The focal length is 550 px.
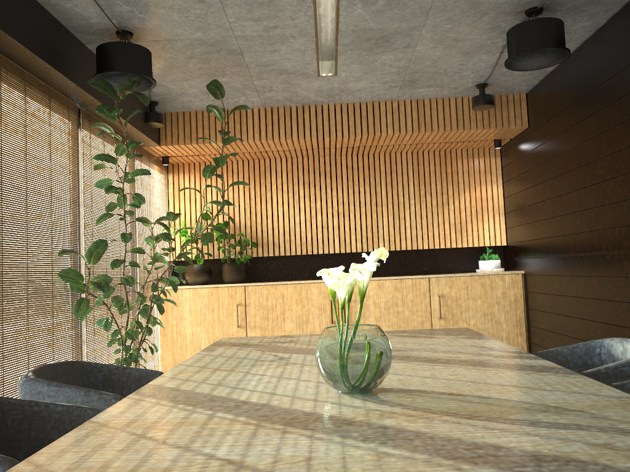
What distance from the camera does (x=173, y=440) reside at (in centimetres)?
154

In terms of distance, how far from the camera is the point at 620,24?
4.63 m

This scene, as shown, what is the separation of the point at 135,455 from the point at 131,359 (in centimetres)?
414

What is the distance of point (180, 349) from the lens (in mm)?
7268

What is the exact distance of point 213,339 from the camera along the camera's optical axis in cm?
727

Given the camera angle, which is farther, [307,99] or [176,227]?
[176,227]

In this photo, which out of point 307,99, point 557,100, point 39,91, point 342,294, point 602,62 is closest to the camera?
point 342,294

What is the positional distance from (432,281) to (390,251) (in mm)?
1021

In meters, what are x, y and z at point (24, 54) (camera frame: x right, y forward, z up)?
(-2.12, 3.98, 1.33)

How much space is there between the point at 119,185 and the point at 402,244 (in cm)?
393

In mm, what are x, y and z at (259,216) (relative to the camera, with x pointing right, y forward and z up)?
(-804, 7963, 283)

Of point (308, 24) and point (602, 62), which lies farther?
point (602, 62)

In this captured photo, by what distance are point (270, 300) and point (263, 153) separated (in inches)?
80.3

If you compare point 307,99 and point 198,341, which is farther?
point 198,341

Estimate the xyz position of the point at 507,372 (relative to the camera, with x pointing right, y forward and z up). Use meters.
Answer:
(0.81, 2.29, -0.57)

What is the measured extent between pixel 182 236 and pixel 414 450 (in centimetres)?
660

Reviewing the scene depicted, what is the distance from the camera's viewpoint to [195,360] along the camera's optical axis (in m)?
3.01

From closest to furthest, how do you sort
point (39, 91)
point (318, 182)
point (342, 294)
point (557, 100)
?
point (342, 294)
point (39, 91)
point (557, 100)
point (318, 182)

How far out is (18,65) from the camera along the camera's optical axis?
4.18 m

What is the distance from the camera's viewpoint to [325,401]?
1.93m

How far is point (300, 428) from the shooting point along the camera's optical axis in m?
1.61

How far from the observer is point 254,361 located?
290 centimetres

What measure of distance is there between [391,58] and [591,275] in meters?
2.92
